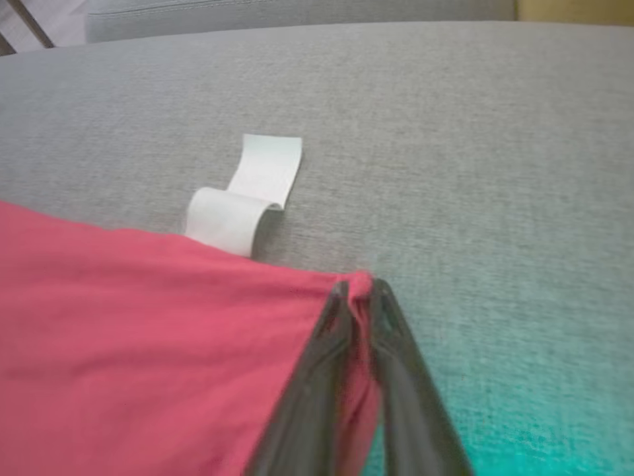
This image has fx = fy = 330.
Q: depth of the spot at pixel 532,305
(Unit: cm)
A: It's roughly 8.8 centimetres from the lens.
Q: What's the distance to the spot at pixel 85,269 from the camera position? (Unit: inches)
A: Roughly 4.8 inches.
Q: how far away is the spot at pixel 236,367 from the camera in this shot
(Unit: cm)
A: Somewhere near 9.4 centimetres.
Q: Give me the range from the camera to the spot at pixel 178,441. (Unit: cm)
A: Its depth is about 8.3 centimetres.
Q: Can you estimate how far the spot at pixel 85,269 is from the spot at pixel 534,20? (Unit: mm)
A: Estimated: 439 millimetres.
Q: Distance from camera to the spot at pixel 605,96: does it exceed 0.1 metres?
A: Yes
